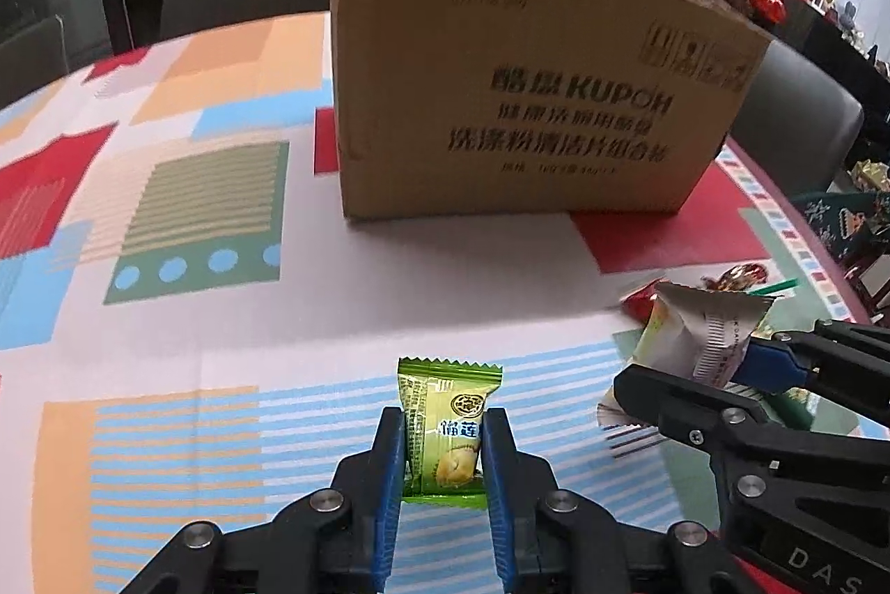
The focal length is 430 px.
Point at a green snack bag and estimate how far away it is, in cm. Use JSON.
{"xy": [441, 394], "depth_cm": 12.4}
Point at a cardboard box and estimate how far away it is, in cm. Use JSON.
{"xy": [508, 73], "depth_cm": 16.7}
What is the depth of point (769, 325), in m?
0.212
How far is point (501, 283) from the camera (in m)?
0.217
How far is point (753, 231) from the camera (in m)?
0.282
